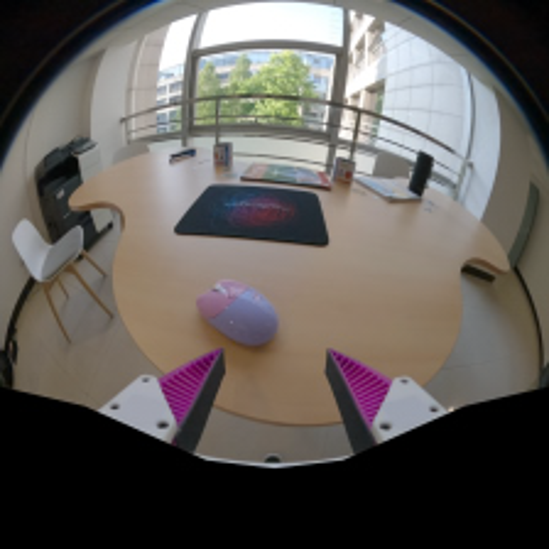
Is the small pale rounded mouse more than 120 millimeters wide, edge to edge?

No

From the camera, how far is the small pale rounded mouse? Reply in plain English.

Roughly 217 millimeters.

